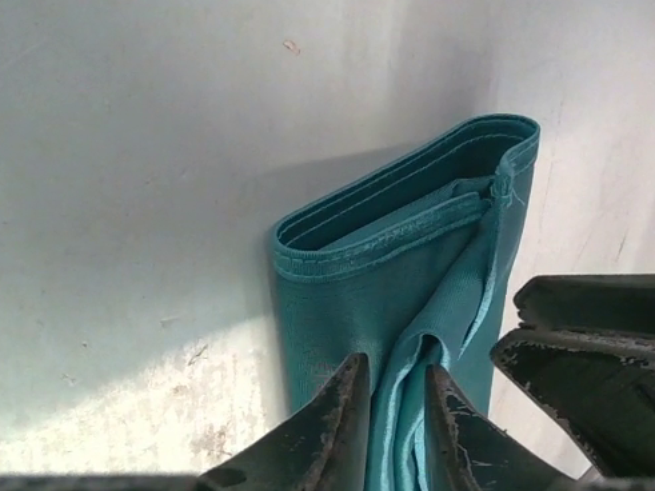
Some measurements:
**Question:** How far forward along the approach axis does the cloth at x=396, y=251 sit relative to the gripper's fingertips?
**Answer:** 20mm

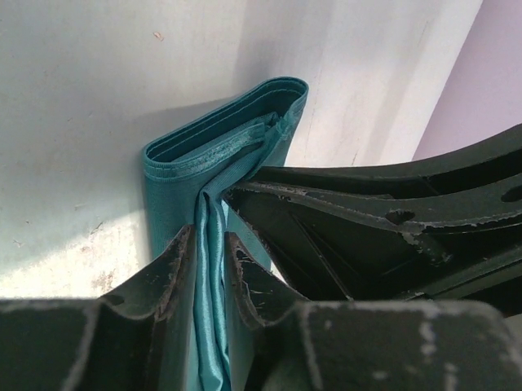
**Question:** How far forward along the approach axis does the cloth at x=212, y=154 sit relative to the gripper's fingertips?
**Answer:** 25mm

